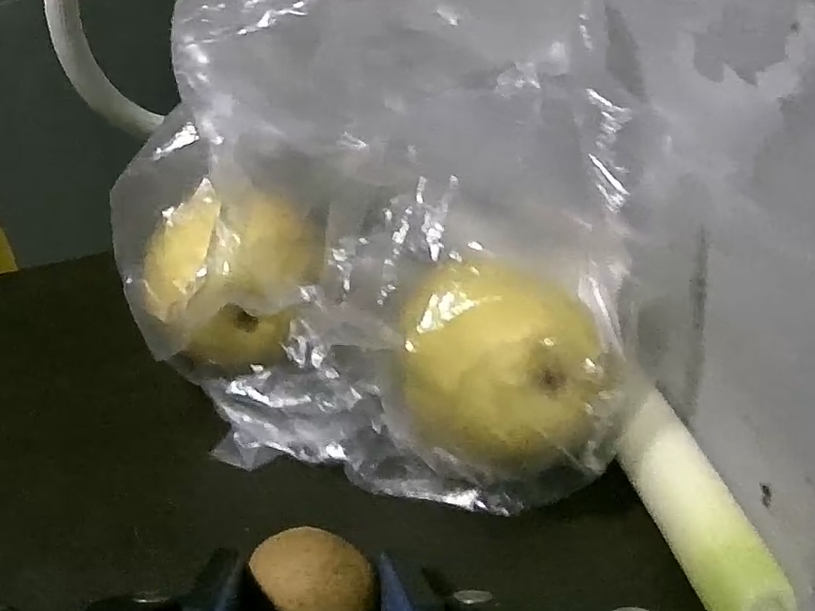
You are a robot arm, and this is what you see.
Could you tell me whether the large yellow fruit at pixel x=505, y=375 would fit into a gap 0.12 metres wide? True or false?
True.

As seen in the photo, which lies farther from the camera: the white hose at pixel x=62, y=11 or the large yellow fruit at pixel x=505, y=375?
white hose

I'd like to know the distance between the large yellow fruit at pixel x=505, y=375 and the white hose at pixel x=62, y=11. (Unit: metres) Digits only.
0.344

